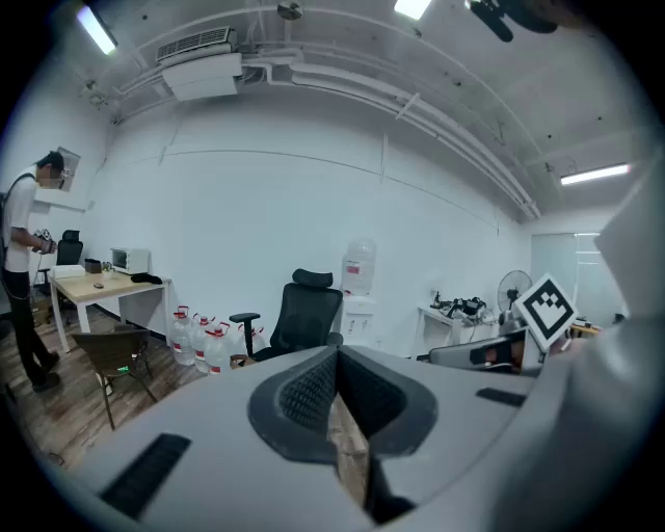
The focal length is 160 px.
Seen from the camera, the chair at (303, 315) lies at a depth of 1.22 m.
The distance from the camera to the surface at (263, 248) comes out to 1.34 m.
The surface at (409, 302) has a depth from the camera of 1.63 m.
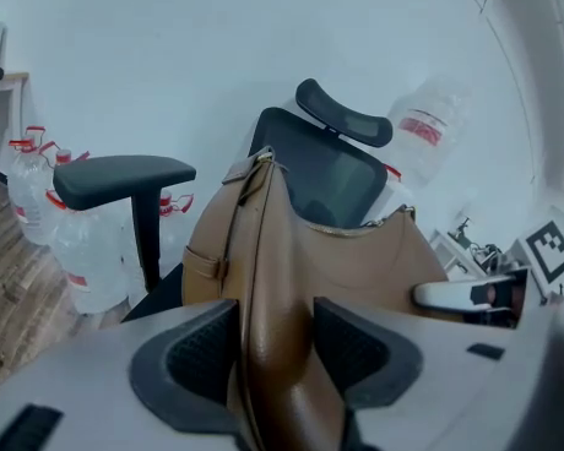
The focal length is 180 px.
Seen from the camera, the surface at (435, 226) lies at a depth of 1.20 m.
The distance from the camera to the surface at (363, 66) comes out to 0.55 m.
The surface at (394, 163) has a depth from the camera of 0.66 m.
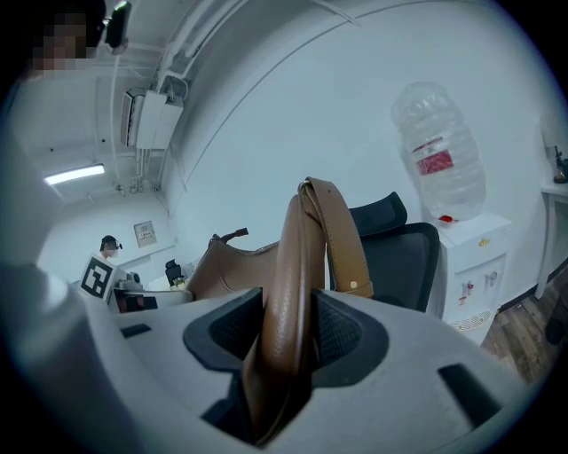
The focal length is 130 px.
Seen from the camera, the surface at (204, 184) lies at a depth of 1.40 m.
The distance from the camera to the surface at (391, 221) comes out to 0.41 m.
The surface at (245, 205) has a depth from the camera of 1.08 m.
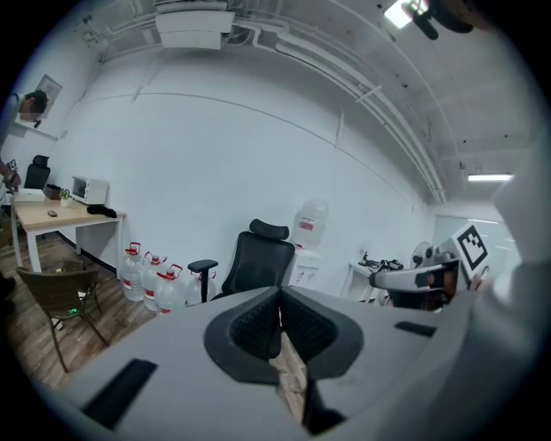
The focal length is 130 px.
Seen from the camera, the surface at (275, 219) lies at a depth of 1.28 m.
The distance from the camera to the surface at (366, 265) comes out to 1.56 m.
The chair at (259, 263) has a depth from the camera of 1.06 m.
